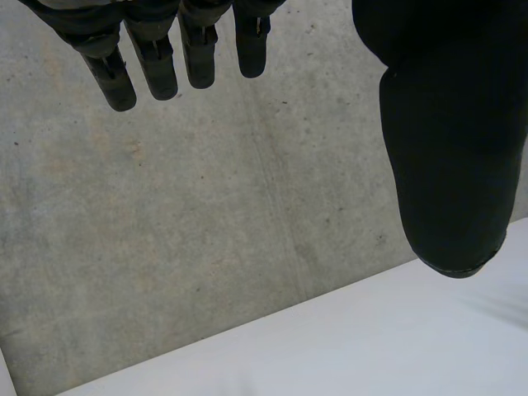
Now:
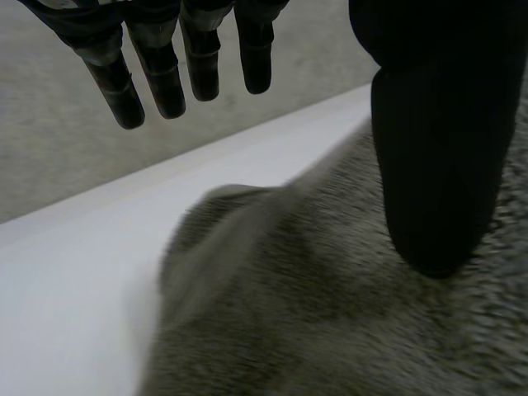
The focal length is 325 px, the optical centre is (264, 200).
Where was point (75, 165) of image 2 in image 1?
[246, 298]
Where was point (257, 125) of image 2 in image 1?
[407, 263]
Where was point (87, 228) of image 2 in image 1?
[267, 374]
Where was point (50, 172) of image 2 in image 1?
[227, 303]
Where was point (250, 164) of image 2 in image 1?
[418, 324]
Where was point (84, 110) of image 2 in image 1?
[259, 251]
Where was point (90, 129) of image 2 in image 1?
[261, 268]
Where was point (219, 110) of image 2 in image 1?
[370, 249]
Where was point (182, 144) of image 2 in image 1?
[335, 281]
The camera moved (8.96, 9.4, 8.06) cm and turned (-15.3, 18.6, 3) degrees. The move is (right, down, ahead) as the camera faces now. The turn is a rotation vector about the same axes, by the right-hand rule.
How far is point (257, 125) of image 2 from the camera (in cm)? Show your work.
Same point in image 1: (407, 263)
Lens distortion: small
Without the rotation = (407, 263) rotated by (15.3, -18.6, -3) degrees = (292, 169)
Disparity in y = 169 - 125 = 44 px
Pixels from centre = 169 - 200 = -31 px
Depth = (focal length * move down - pixels from centre * move ahead) / disparity = (325 * 9.4 - (-31) * 8.06) / 44 = (3055 - (-249.86)) / 44 = 3304.86 / 44 = 75.1 cm
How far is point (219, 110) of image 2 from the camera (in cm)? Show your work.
Same point in image 1: (370, 249)
Lens distortion: small
Without the rotation = (370, 249) rotated by (15.3, -18.6, -3) degrees = (260, 158)
Disparity in y = 158 - 110 = 48 px
Pixels from centre = 158 - 200 = -42 px
Depth = (focal length * move down - pixels from centre * move ahead) / disparity = (325 * 9.4 - (-42) * 8.06) / 48 = (3055 - (-338.52)) / 48 = 3393.52 / 48 = 70.7 cm
